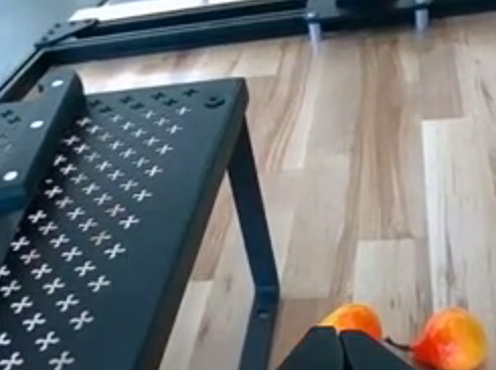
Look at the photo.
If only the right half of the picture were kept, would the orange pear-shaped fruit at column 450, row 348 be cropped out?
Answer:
no
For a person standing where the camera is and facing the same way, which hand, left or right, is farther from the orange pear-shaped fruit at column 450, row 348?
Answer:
left
